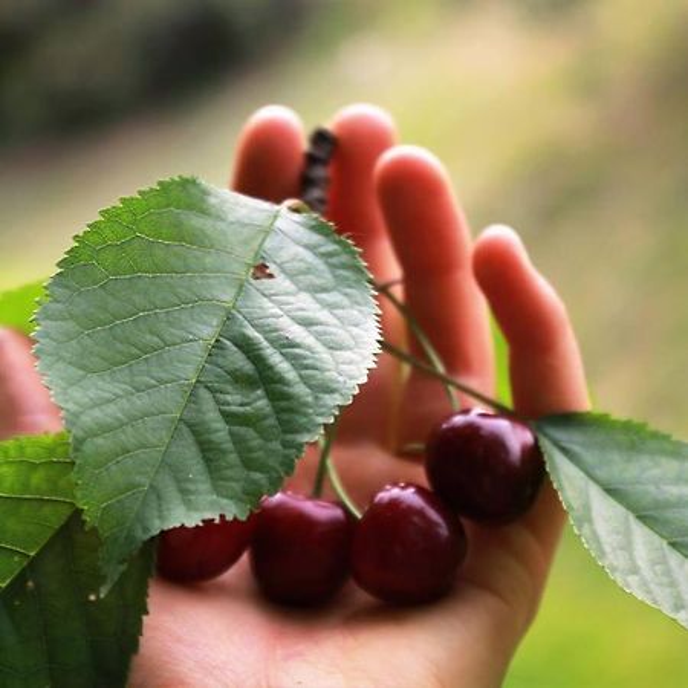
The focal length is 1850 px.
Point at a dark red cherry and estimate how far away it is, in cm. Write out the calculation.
Location: (407, 546)
Endpoints: (399, 603), (415, 485)
Size in pixels = √((415 − 399)² + (603 − 485)²) = 119 px
Real size ≈ 2.2 cm
Depth = focal length × real size ÷ size in pixels = 1850 × 2.2 ÷ 119 = 34.2 cm
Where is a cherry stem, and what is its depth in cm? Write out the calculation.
Location: (445, 378)
Endpoints: (381, 344), (514, 415)
Size in pixels = √((514 − 381)² + (415 − 344)²) = 151 px
Real size ≈ 3.0 cm
Depth = focal length × real size ÷ size in pixels = 1850 × 3.0 ÷ 151 = 36.8 cm
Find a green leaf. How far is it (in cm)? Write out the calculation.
Location: (199, 353)
Endpoints: (104, 564), (288, 210)
Size in pixels = √((288 − 104)² + (564 − 210)²) = 399 px
Real size ≈ 6.8 cm
Depth = focal length × real size ÷ size in pixels = 1850 × 6.8 ÷ 399 = 31.5 cm
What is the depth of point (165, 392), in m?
0.307
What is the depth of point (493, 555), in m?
0.367
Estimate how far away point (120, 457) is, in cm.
30.0
